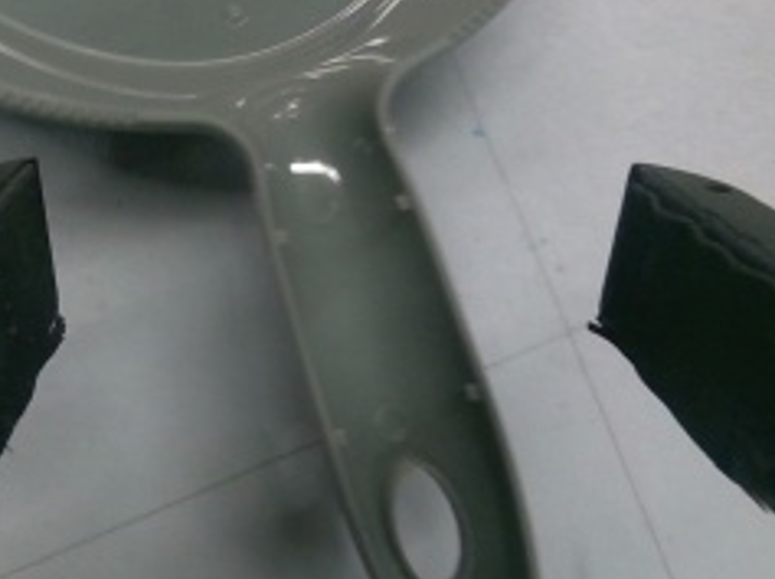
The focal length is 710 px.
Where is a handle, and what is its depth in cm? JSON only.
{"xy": [407, 410], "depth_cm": 12.1}
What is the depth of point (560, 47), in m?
0.164
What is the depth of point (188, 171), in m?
0.149
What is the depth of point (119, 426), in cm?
13.8
